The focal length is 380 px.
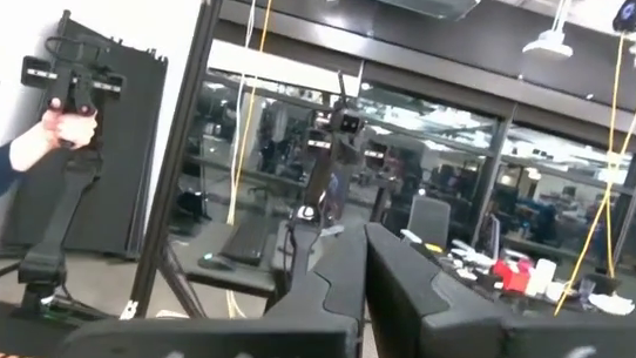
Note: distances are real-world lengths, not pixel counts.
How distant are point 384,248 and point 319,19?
4.079 m

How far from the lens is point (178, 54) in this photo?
3.867 m

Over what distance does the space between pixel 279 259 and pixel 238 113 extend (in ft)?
9.689

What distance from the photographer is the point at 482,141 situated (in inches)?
160.72

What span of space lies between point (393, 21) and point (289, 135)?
158.8 cm

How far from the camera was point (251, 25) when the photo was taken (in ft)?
12.618

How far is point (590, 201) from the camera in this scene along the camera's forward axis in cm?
404.4

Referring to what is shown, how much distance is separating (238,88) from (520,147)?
10.202 ft

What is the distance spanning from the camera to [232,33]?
3905mm

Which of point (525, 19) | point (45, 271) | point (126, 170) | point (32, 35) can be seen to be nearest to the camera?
point (45, 271)

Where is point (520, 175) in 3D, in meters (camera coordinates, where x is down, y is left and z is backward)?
(-0.039, -2.229, -4.072)

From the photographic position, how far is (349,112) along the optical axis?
83.7 cm

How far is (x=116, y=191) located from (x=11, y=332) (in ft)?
8.900

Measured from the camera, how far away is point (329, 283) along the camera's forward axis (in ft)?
0.226

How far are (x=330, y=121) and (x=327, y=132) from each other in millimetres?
29

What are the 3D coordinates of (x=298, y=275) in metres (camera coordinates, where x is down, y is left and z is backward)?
(0.251, 0.049, -0.999)

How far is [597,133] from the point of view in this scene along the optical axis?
394.0 cm

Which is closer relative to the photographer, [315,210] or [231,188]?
[315,210]

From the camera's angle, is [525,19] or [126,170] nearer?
[126,170]

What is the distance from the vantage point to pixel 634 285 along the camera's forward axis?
13.492ft

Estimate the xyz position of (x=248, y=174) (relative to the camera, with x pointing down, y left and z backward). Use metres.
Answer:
(-0.052, 0.737, -4.071)

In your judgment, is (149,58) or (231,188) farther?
(231,188)

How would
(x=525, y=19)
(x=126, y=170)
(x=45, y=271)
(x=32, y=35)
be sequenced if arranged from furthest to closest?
(x=525, y=19)
(x=126, y=170)
(x=32, y=35)
(x=45, y=271)
